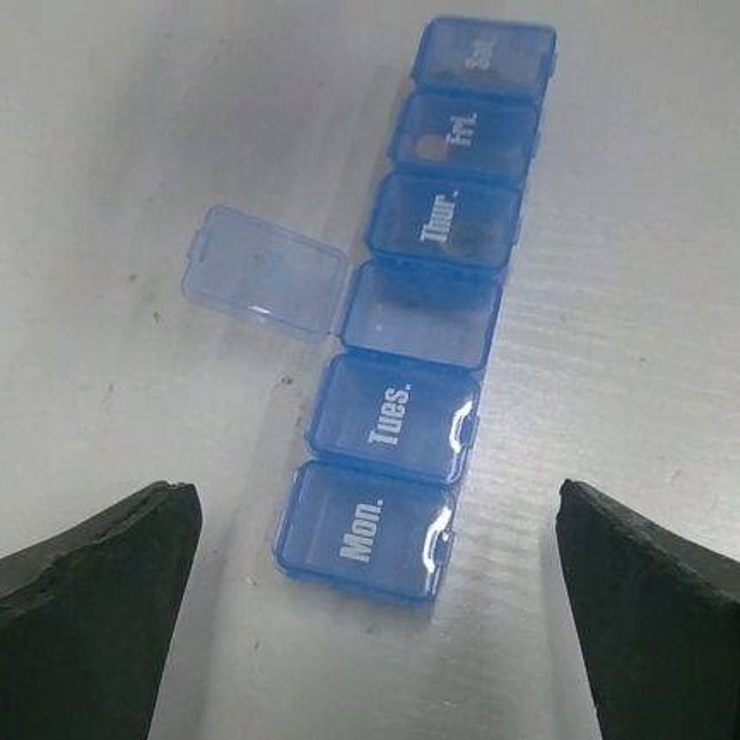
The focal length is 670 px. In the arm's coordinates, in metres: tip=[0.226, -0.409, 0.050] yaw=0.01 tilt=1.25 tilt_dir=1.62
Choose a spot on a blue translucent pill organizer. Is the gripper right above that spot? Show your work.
Blue translucent pill organizer: at (448, 135)
Going straight down, the gripper lands at: (375, 505)
Error right in the picture ≈ 0.020 m
Error up in the picture ≈ 0.104 m
Picture right, in the arm's axes = (cos(yaw), sin(yaw)) = (cos(0.01), sin(0.01)) = (1.000, 0.010)
Picture up, in the arm's axes = (-sin(yaw), cos(yaw)) = (-0.010, 1.000)
Move = error right · picture right + error up · picture up = 0.020 · (1.000, 0.010) + 0.104 · (-0.010, 1.000) = (0.019, 0.104) m
New position = tip + move = (0.226, -0.409) + (0.019, 0.104) = (0.245, -0.305) m
Length of the move = √(0.019² + 0.104²) = 0.106 m
Lined up (within 0.02 m)? 0.106 ≥ 0.02, so no
